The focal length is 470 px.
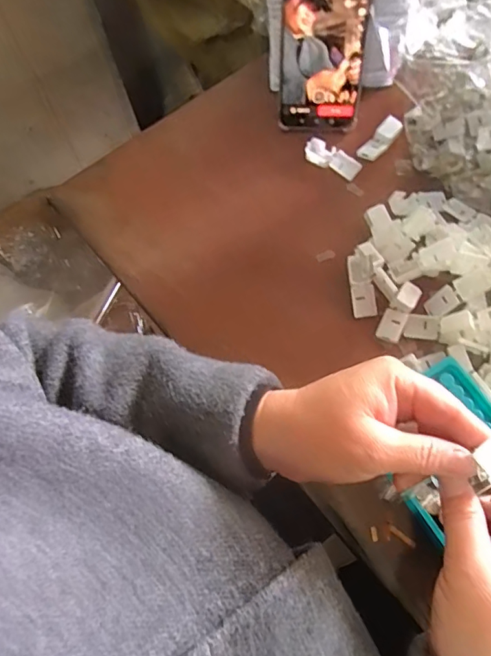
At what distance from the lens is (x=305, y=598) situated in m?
0.232

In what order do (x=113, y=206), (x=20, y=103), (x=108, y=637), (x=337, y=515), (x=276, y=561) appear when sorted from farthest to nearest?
(x=20, y=103), (x=113, y=206), (x=337, y=515), (x=276, y=561), (x=108, y=637)

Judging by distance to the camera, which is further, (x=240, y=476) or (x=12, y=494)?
(x=240, y=476)

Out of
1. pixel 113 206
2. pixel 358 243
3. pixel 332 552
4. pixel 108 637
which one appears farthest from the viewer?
pixel 332 552

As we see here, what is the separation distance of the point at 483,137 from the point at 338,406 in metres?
0.317

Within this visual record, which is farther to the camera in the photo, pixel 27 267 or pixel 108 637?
pixel 27 267

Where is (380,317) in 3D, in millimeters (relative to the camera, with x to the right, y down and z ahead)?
(118, -7, 412)

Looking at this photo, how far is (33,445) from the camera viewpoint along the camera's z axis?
0.205 meters

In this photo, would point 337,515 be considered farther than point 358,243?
No

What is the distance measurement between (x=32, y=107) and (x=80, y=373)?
2.749 feet

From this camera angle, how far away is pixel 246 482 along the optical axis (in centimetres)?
28.6

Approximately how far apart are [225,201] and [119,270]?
0.122 meters

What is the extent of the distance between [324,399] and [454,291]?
0.219 m

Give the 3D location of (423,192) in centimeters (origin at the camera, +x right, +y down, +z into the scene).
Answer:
(17.1, -12.6, 46.5)

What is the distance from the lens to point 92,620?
0.639ft

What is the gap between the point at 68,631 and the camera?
186mm

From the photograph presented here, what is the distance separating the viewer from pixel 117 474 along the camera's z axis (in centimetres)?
22.4

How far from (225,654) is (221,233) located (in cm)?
34.4

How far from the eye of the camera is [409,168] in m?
0.488

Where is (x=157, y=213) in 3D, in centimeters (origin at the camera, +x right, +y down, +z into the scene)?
(-8.3, -10.5, 46.8)

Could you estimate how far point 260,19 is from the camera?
571mm

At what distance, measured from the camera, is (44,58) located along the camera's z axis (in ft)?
2.954

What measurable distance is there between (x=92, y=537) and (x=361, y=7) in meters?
0.464
